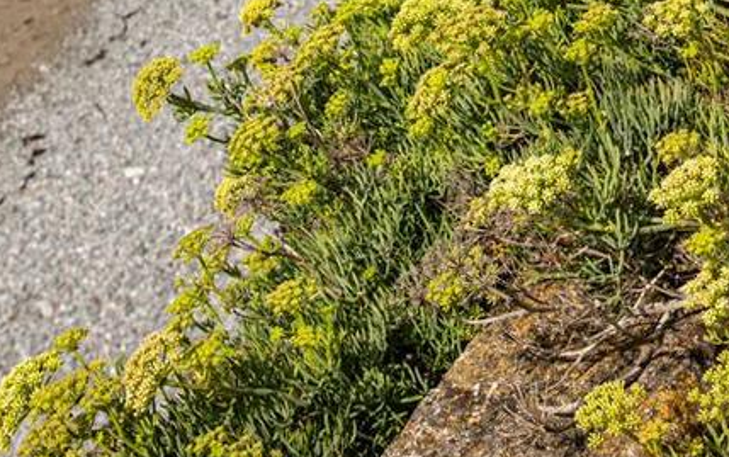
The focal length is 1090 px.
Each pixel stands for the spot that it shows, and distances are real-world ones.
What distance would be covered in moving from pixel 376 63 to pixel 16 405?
2.16 meters

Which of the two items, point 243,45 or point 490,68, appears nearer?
point 490,68

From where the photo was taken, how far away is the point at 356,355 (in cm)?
380

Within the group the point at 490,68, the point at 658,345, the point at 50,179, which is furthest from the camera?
the point at 50,179

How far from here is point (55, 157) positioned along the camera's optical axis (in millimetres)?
7071

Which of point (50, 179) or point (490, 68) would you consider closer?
point (490, 68)

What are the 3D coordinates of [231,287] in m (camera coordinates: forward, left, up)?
(4.22, 0.51, -0.23)

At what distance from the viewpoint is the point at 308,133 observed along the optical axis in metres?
4.34

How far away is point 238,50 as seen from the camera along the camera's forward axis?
7213mm

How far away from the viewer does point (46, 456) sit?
3.45 metres

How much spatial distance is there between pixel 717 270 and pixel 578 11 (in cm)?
148

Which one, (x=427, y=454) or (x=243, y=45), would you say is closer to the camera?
(x=427, y=454)

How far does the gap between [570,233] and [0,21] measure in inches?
246

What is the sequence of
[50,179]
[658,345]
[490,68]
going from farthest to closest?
[50,179]
[490,68]
[658,345]

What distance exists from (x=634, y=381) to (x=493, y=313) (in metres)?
0.63

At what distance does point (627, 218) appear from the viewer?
10.9ft

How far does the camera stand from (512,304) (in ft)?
11.5

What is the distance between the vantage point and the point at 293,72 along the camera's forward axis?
4.08 meters

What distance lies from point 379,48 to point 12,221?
3140 mm

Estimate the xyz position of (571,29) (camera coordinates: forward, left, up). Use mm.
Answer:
(3975, -765, 735)

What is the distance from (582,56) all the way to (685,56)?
0.33 metres

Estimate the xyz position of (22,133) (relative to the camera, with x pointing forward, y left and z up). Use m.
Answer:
(7.32, 2.32, 0.65)

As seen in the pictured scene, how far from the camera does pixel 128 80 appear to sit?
293 inches
